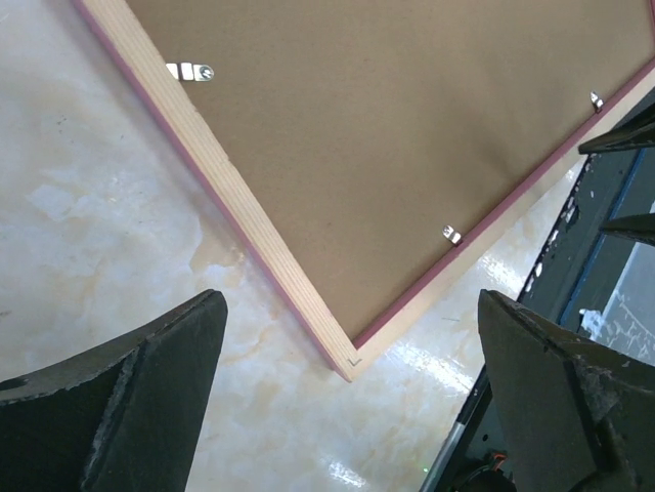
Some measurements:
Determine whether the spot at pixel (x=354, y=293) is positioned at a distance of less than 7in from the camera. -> No
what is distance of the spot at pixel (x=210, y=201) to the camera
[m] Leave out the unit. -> 0.239
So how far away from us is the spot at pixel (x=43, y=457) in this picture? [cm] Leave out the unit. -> 6.6
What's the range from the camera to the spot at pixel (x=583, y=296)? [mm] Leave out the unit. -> 406
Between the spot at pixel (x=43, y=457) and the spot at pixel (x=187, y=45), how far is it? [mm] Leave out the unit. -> 205
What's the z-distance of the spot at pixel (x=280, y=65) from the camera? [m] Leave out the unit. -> 0.246
